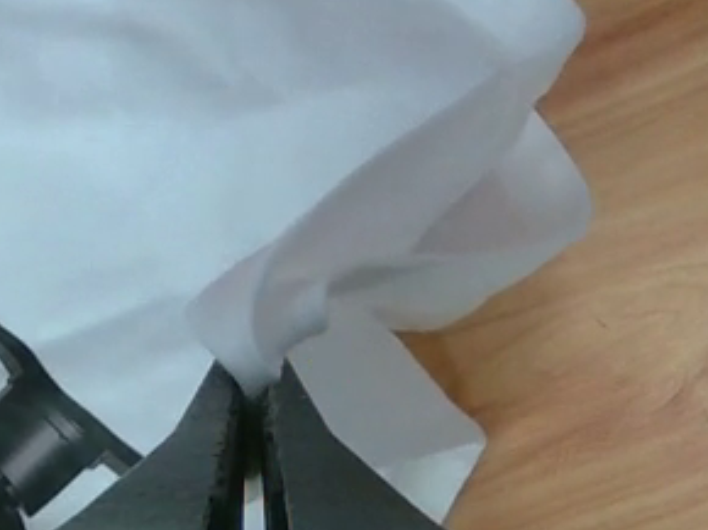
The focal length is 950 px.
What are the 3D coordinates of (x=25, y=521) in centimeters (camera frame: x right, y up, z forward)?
(-11.5, -9.0, 32.1)

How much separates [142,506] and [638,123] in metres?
0.23

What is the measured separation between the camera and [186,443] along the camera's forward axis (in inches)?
4.16

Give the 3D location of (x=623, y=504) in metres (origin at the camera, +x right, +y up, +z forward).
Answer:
(0.080, -0.071, 0.291)

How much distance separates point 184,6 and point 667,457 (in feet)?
0.67

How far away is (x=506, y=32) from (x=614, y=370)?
10.5cm

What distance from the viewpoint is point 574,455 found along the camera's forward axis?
0.29 metres

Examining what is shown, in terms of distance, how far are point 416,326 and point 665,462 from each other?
8.5 cm

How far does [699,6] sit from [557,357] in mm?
109

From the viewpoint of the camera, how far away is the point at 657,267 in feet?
0.93

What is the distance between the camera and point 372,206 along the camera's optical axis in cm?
21.7

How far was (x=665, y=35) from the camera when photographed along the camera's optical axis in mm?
280

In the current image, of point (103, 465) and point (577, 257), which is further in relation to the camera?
point (103, 465)

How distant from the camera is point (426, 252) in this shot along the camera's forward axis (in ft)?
0.81

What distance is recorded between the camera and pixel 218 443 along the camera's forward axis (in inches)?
4.14

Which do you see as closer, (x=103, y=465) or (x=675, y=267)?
(x=675, y=267)

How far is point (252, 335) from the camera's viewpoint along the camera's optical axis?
0.466 feet

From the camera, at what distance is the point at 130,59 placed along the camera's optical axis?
304 mm

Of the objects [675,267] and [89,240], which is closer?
[675,267]

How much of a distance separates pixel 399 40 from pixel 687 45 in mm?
82

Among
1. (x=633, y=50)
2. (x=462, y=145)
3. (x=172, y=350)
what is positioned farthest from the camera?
(x=172, y=350)

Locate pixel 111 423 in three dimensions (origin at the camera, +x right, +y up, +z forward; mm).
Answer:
(-82, -53, 313)

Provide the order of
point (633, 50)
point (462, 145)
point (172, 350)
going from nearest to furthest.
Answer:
1. point (462, 145)
2. point (633, 50)
3. point (172, 350)
